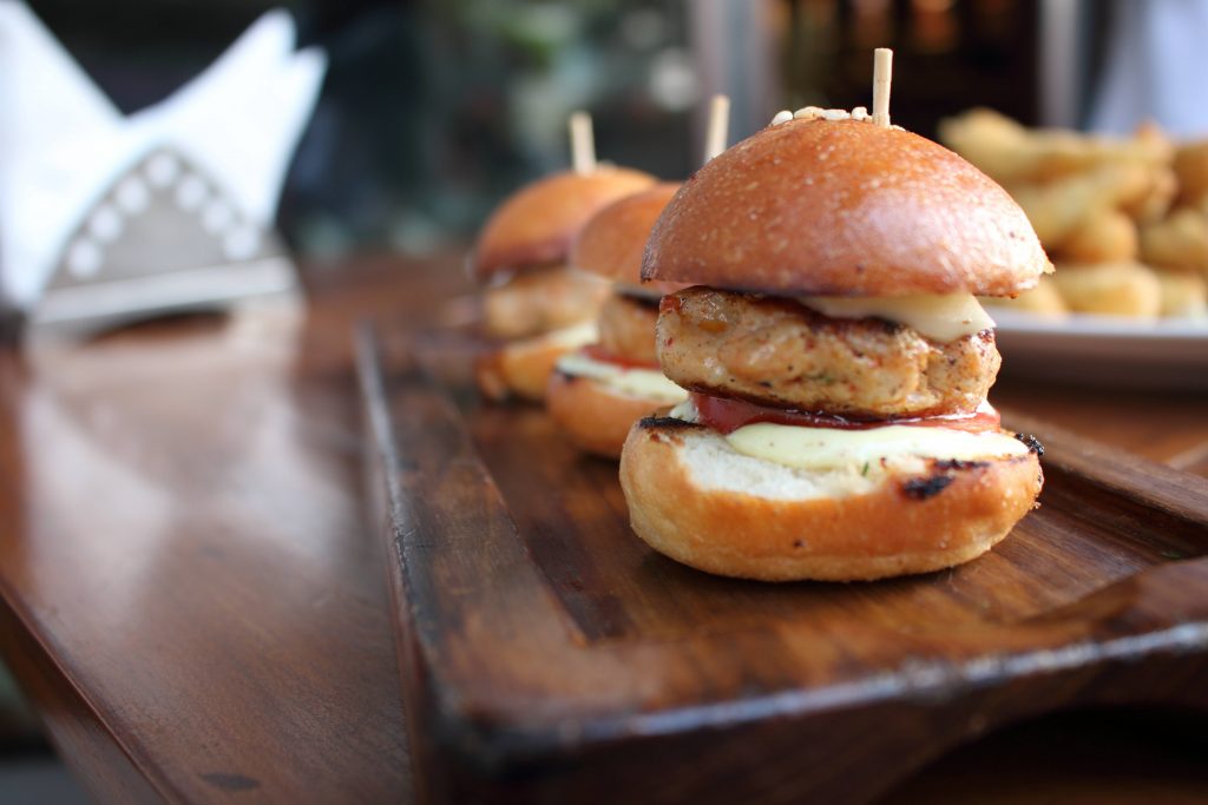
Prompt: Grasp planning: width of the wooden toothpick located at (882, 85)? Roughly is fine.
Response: 3mm

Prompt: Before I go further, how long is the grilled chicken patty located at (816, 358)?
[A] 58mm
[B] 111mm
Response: A

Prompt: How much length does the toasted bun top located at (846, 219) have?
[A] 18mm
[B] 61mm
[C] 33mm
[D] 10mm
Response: B

